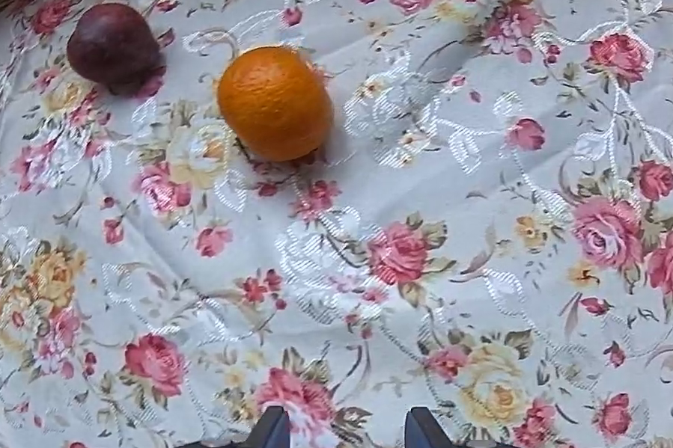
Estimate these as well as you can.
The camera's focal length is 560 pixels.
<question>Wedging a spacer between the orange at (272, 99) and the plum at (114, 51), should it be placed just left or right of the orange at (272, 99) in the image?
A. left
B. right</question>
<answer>A.</answer>
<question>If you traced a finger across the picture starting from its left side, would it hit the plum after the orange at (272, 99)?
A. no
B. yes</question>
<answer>A.</answer>
